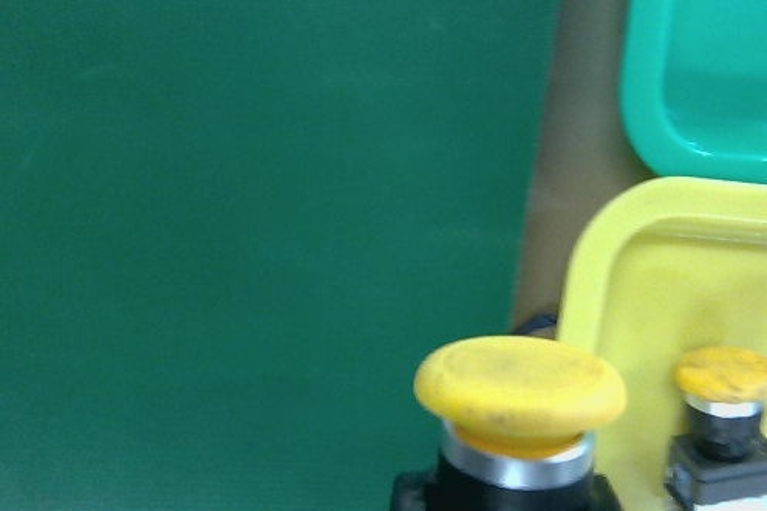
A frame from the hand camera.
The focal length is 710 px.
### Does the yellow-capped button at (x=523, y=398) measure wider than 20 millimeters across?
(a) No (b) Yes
(b) Yes

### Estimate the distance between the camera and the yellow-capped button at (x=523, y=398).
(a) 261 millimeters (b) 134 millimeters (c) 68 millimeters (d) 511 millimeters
(b) 134 millimeters

